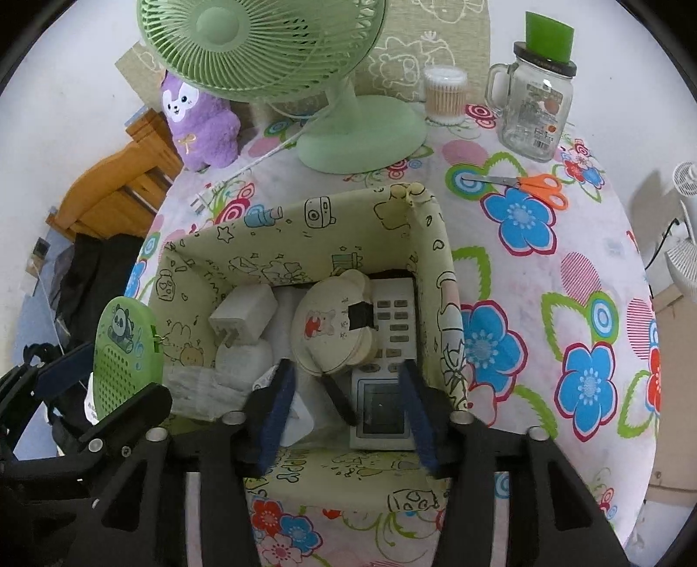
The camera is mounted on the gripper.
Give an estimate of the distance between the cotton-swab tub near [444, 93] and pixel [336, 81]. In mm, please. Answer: 161 mm
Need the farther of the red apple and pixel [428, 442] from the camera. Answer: red apple not visible
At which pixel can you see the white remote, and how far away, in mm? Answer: [387, 361], 172 mm
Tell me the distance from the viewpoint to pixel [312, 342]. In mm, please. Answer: 193 mm
